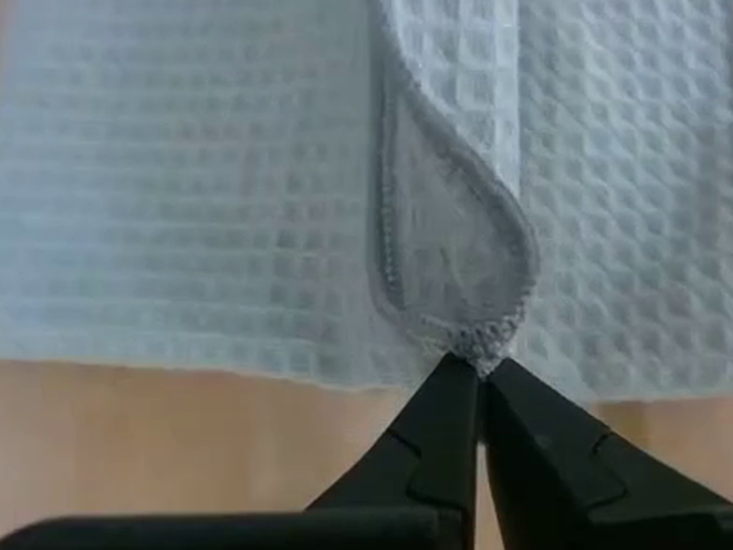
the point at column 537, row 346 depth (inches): 5.5
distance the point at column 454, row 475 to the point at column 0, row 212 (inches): 6.0
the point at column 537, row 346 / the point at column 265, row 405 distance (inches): 2.7
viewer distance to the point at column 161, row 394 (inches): 6.4
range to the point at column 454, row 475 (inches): 2.5
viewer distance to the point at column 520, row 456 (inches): 3.1
